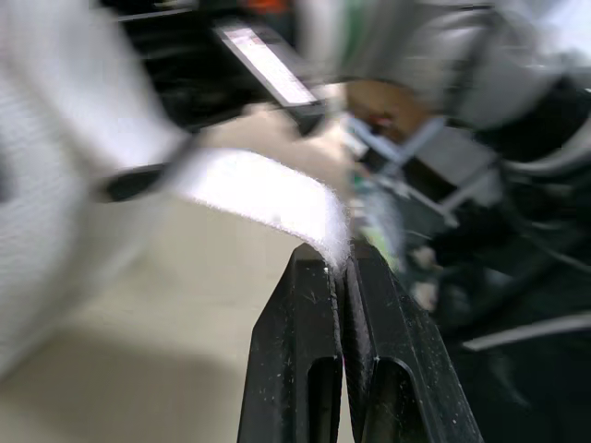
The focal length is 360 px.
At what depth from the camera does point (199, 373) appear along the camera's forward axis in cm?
13.0

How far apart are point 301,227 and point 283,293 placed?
0.01 m

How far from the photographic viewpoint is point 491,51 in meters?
0.17

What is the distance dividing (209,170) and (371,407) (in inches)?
2.22

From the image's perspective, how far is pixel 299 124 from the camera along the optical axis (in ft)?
0.29

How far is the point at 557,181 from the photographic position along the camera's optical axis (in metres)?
0.23

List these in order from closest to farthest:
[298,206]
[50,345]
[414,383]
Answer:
[414,383], [298,206], [50,345]

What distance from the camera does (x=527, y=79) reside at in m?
0.18

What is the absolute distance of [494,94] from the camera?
0.18 meters

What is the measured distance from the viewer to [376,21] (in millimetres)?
158

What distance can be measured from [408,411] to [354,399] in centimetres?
1.3

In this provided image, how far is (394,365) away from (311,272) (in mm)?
24

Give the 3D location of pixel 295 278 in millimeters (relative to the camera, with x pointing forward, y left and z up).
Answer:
(72, 0, -11)

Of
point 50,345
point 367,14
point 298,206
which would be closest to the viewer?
point 298,206

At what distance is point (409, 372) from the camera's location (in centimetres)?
5.7

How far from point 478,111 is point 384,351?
17.8cm

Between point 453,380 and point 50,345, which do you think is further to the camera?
point 50,345

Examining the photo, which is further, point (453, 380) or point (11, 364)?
point (11, 364)

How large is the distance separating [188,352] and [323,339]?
0.09m

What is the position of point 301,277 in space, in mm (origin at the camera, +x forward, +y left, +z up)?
(72, -1, -11)

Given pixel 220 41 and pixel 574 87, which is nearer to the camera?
pixel 220 41

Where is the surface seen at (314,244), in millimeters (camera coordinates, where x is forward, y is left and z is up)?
(77, -4, -5)

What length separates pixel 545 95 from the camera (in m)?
0.19
